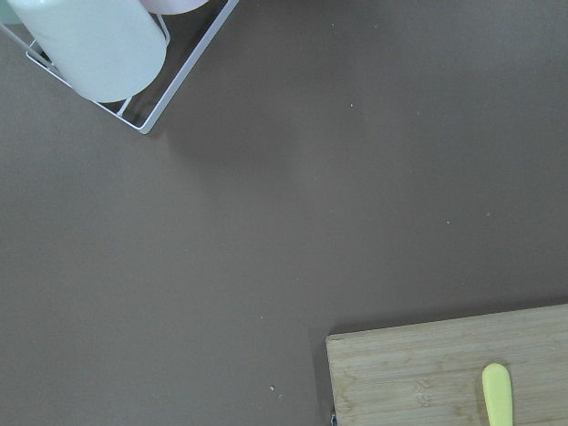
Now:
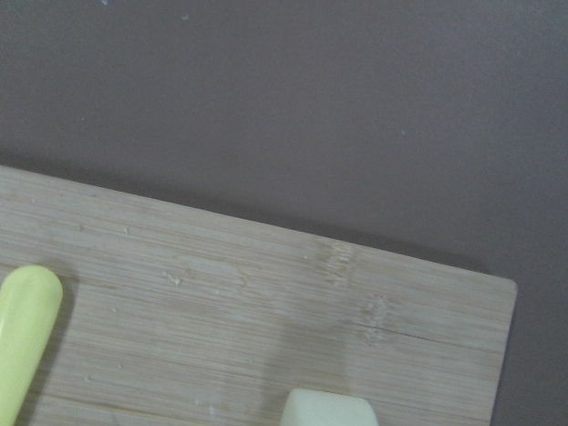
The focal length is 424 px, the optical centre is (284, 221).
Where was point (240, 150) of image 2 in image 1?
[543, 269]
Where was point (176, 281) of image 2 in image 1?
[553, 348]
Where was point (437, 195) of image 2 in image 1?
out of view
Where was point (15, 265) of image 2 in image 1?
[479, 367]
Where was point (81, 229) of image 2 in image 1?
[499, 339]
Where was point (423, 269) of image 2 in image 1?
out of view
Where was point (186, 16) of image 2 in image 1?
[489, 213]
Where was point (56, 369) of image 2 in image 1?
[516, 410]
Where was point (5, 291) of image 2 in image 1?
[486, 380]
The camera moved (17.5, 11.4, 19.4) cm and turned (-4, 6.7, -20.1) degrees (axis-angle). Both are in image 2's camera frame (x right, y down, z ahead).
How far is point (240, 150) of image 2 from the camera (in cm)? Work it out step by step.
In image 1: (543, 269)
Lens distortion: small
Corrected for the turn = (543, 269) rotated by (4, -6.7, 20.1) degrees = (453, 310)
Disparity in x = 453 − 240 = 213 px
Pixels from centre = 453 − 284 = 169 px
Depth = (focal length × move right − pixels from centre × move ahead) ÷ disparity = (424 × 17.5 − 169 × 19.4) ÷ 213 = (7420 − 3278.6) ÷ 213 = 4141.4 ÷ 213 = 19.4 cm
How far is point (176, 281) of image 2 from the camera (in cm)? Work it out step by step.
In image 1: (553, 348)
Lens distortion: small
Corrected for the turn = (553, 348) rotated by (4, -6.7, 20.1) degrees = (435, 380)
Disparity in x = 435 − 176 = 259 px
Pixels from centre = 435 − 284 = 151 px
Depth = (focal length × move right − pixels from centre × move ahead) ÷ disparity = (424 × 17.5 − 151 × 19.4) ÷ 259 = (7420 − 2929.4) ÷ 259 = 4490.6 ÷ 259 = 17.3 cm
